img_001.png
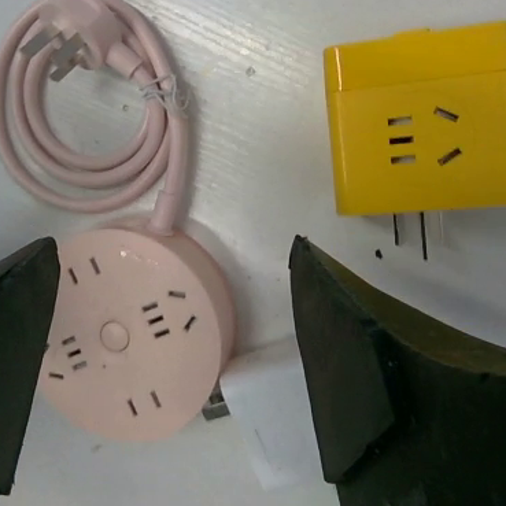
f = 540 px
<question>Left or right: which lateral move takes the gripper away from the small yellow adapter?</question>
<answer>left</answer>
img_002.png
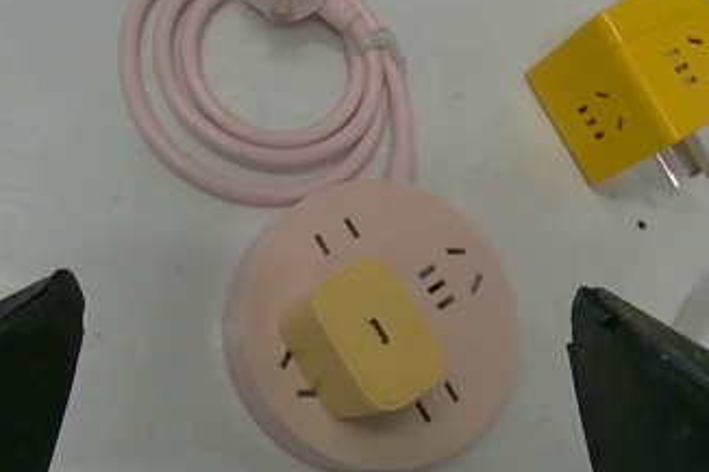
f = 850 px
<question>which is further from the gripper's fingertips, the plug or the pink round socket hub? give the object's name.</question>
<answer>plug</answer>
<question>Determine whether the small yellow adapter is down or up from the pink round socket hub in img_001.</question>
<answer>up</answer>
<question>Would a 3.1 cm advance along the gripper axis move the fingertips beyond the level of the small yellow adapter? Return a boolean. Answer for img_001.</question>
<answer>False</answer>
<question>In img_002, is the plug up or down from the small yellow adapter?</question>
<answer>up</answer>
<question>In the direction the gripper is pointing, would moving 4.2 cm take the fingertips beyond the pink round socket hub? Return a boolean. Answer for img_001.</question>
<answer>True</answer>
